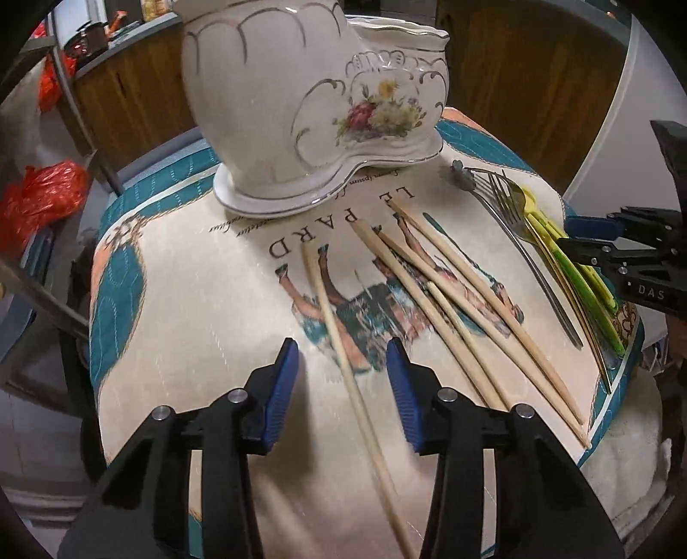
Q: Depth to the white double ceramic utensil holder at pixel (301, 108), please. Measure in m. Just the number.
A: 0.098
Q: between the spot at (200, 309) and the spot at (267, 490) which is further from camera
A: spot at (200, 309)
Q: Work out how far the spot at (428, 78) is from the camera's viewpoint. Measure in m. Just the number.
A: 0.116
Q: I want to know how far the spot at (269, 436) is from the camera. Measure in m. Just the number.
A: 0.066
